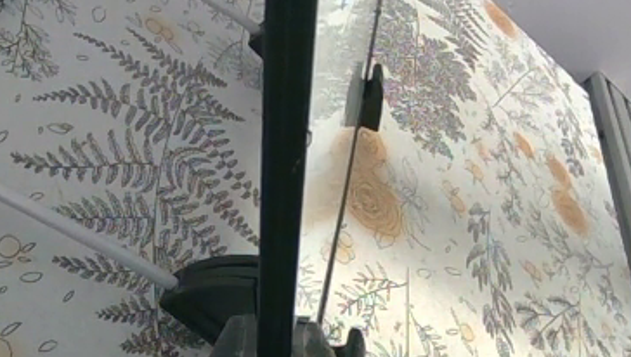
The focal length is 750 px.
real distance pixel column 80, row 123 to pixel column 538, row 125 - 43 centimeters
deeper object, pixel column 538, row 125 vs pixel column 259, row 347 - pixel column 538, row 125
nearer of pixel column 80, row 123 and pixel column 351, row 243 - pixel column 80, row 123
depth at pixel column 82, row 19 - 30 centimeters
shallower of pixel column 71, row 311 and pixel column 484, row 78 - pixel column 71, row 311
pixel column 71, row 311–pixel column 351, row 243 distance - 15 centimeters
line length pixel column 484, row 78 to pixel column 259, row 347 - 49 centimeters
